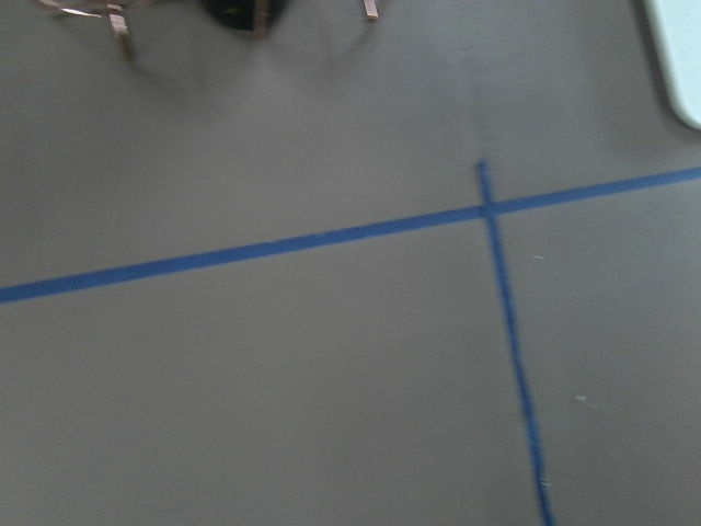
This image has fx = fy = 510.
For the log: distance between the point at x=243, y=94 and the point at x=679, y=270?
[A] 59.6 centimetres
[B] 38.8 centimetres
[B] 38.8 centimetres
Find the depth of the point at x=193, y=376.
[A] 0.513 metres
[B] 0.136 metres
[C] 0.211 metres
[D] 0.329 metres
[D] 0.329 metres
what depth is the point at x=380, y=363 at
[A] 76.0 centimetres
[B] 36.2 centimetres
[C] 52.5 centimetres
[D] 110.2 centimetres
[B] 36.2 centimetres
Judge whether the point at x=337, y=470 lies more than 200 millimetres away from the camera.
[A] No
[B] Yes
[B] Yes
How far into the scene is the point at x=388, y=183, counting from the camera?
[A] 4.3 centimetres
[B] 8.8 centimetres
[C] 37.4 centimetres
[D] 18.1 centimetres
[C] 37.4 centimetres
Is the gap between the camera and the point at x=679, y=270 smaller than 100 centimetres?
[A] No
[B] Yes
[B] Yes
